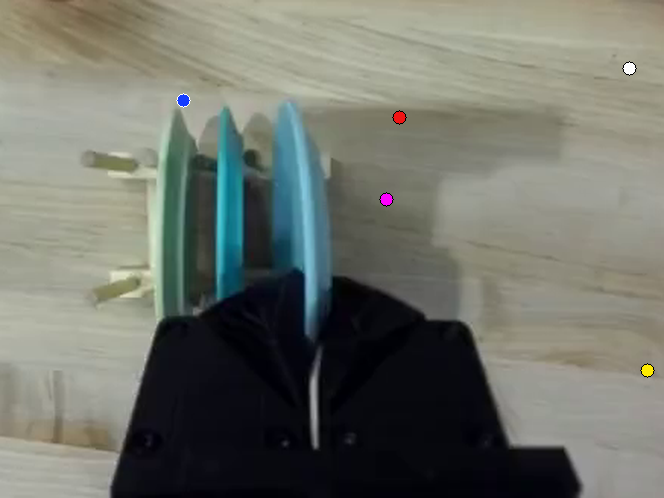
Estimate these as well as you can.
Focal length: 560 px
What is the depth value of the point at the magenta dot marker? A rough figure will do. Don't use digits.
thirty-three centimetres

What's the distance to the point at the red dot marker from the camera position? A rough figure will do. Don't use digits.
thirty-two centimetres

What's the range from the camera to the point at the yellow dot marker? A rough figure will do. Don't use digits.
thirty-three centimetres

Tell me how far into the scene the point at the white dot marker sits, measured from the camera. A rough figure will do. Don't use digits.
thirty-two centimetres

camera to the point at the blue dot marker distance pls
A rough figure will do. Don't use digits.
thirty-two centimetres

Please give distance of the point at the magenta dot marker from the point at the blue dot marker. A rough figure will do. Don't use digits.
thirteen centimetres

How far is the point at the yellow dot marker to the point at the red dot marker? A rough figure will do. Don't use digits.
twenty-one centimetres

